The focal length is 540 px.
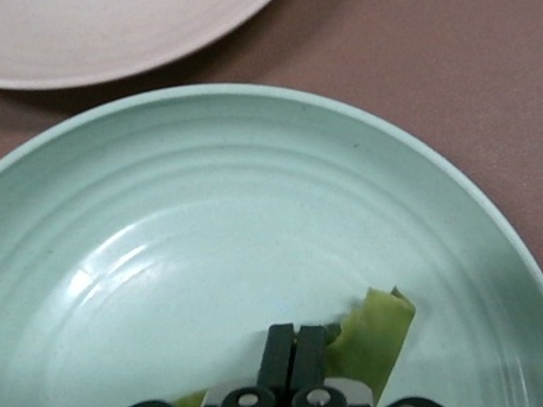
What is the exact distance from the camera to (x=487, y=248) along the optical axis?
0.147 m

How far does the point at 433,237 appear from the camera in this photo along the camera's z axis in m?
0.155

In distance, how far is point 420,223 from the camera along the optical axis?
15.6 centimetres

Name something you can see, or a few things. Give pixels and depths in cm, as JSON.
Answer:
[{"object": "lettuce", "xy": [374, 336], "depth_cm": 15.6}]

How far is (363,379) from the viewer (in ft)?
0.505

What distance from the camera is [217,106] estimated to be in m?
0.152

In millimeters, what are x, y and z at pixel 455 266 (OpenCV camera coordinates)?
(53, 18, 153)

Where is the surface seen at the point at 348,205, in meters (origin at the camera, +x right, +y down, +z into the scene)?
(0.023, 0.001, 0.162)

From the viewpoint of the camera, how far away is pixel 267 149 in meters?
0.161

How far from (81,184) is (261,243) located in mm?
54

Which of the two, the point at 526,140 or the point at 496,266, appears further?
the point at 526,140

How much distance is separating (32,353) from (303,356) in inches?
3.06

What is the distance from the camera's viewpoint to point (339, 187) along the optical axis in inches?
6.35

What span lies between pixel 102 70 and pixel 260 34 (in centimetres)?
5.4

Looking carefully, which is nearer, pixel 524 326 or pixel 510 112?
pixel 524 326

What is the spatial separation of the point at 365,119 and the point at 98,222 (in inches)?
3.23

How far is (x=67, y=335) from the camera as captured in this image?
0.541 feet
